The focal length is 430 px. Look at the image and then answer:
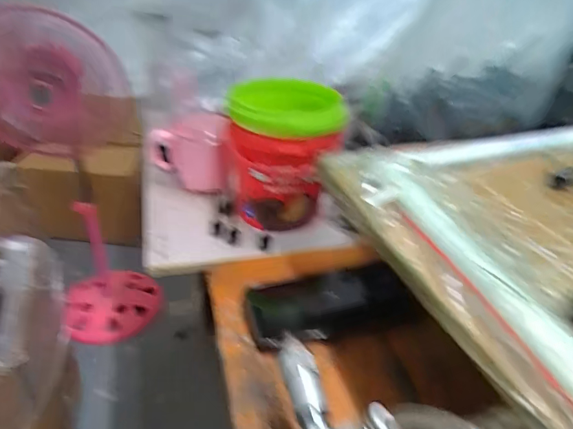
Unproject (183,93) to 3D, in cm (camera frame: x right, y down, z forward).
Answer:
(-15.1, -17.9, 64.1)

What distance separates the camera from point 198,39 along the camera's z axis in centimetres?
77.2

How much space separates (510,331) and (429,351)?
176mm

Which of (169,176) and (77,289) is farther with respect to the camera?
(77,289)

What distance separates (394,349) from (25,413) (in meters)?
0.641

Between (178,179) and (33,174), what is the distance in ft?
3.752

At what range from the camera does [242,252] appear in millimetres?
503

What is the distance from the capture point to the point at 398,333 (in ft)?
1.256

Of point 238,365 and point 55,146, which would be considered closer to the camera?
point 238,365

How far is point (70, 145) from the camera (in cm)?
106.4

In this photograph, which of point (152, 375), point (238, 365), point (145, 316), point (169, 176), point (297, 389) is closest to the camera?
point (297, 389)

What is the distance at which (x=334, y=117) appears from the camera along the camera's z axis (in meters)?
0.464

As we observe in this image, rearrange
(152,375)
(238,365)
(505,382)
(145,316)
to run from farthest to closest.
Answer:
1. (145,316)
2. (152,375)
3. (238,365)
4. (505,382)

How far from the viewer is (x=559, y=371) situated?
0.634 ft

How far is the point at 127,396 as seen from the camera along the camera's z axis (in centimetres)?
115.1

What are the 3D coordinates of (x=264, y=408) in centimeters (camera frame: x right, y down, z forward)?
(-1.6, 14.7, 32.8)

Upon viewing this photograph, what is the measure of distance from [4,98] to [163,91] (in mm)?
599

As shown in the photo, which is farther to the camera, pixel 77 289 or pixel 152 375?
pixel 77 289

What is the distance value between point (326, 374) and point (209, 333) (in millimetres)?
1017

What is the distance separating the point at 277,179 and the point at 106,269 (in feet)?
3.997

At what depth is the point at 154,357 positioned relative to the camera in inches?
48.92

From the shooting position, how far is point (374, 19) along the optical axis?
611mm

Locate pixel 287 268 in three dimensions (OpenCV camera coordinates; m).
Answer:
(0.001, 0.061, 0.491)
